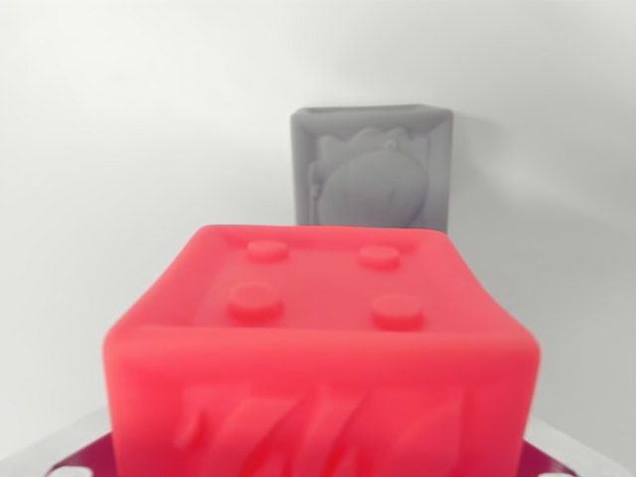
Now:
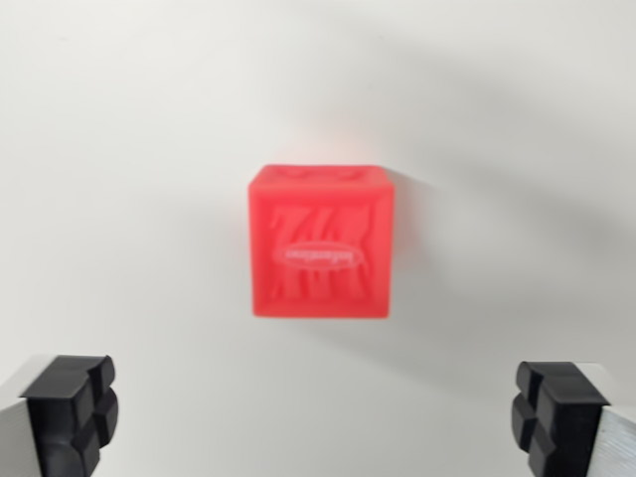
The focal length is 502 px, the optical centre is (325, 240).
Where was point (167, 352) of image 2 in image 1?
out of view
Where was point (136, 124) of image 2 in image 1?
out of view
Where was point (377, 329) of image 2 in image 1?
out of view
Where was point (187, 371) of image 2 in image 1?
out of view
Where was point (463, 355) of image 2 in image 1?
out of view
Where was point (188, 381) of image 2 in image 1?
out of view
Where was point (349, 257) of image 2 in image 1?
out of view
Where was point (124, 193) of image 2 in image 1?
out of view
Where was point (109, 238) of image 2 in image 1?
out of view
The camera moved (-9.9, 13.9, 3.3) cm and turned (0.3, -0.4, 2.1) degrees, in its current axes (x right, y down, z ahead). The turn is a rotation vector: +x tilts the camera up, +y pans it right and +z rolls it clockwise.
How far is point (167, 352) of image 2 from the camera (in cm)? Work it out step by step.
Same point in image 1: out of view, so can't triangulate
Depth by eye ~ 25.7 cm
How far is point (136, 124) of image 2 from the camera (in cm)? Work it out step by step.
Same point in image 1: out of view, so can't triangulate
Depth by eye ~ 22.5 cm
